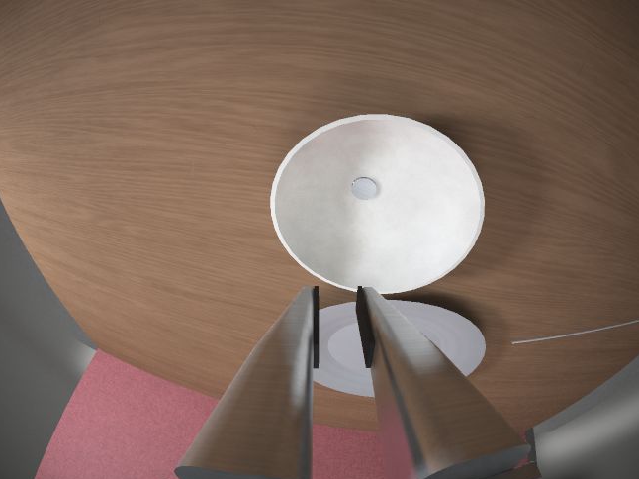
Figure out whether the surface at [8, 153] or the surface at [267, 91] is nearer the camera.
The surface at [267, 91]
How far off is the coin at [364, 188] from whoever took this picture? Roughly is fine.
Around 8 in
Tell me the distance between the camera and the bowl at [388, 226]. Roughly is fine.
Around 9 in
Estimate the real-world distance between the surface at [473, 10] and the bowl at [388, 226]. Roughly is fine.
Around 7 in
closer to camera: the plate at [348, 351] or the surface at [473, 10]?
The surface at [473, 10]
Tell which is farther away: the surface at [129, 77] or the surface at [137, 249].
The surface at [137, 249]
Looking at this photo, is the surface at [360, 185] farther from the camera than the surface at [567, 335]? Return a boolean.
False
